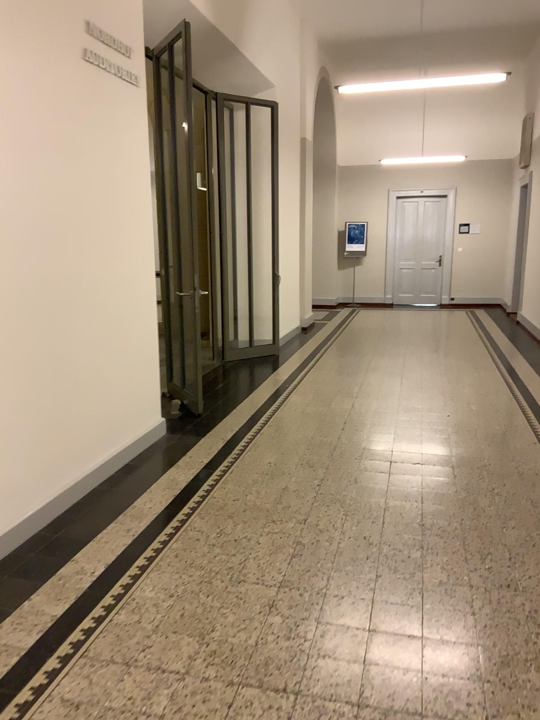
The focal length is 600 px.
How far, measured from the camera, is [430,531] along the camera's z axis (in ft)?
10.0

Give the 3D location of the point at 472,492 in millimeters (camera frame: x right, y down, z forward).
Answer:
(1192, 820, 3520)

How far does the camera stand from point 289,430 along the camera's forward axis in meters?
4.61

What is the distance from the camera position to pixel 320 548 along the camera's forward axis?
290cm

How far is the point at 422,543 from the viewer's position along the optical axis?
9.68 feet

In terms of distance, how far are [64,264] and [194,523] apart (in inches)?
61.6

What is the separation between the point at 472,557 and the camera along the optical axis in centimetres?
282

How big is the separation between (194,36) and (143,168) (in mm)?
1221

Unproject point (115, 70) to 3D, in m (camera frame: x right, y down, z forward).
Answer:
(-0.96, -1.76, 3.76)

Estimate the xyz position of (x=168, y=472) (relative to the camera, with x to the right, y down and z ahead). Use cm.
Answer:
(-64, 77, 384)

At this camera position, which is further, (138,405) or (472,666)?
(138,405)

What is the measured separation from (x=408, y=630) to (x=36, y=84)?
3.01 meters

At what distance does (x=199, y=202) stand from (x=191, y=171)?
0.90ft

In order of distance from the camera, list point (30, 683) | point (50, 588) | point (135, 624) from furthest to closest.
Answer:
1. point (50, 588)
2. point (135, 624)
3. point (30, 683)

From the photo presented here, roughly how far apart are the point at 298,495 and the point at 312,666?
1.42 meters

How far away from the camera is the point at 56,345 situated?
324 centimetres

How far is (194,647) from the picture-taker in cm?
220

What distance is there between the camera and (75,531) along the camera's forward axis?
3.06 m

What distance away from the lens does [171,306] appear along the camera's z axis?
4598mm

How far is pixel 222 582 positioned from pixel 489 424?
285cm

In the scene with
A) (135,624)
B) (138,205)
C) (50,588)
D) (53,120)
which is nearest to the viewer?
(135,624)

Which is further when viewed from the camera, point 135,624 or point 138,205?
point 138,205

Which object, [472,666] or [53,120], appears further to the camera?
[53,120]
